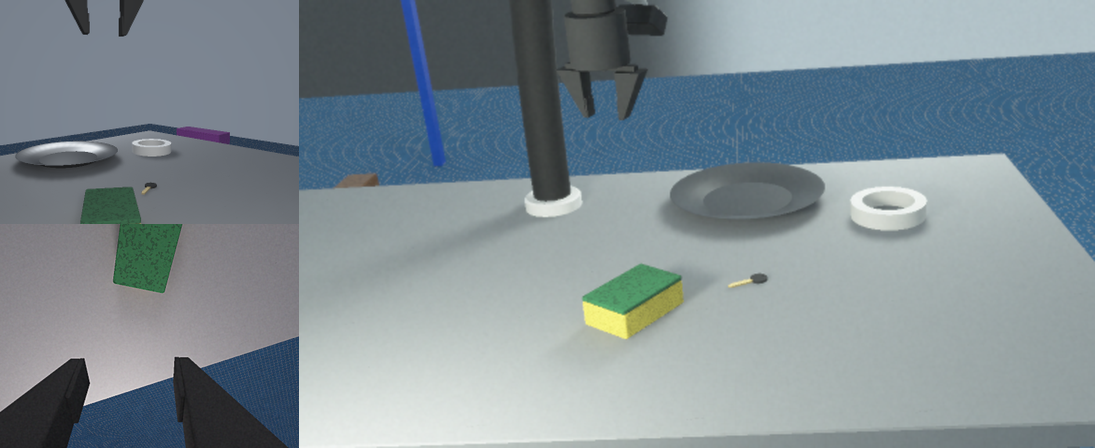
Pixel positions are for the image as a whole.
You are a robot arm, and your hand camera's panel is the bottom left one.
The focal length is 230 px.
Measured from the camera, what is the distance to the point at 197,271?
0.335 metres

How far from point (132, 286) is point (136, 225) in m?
0.072

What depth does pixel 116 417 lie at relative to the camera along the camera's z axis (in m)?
1.807

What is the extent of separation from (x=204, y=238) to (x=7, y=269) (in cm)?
27.7

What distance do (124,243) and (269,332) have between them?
277 millimetres

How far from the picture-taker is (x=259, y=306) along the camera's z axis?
0.365 meters

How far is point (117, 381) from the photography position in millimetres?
453

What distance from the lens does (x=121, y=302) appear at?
1.184 feet

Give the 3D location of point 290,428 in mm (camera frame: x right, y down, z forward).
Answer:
(1145, 752, 1882)

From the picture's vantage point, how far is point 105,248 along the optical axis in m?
0.318

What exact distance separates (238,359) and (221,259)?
127.9cm

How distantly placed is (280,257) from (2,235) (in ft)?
1.229

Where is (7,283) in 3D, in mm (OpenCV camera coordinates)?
(-208, -78, 344)

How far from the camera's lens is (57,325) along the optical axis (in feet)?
1.259

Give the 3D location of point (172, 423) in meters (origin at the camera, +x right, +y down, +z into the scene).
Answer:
(0.182, 0.693, 1.844)

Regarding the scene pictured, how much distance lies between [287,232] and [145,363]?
0.950ft

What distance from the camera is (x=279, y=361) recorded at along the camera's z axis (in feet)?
4.913

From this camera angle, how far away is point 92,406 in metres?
1.733
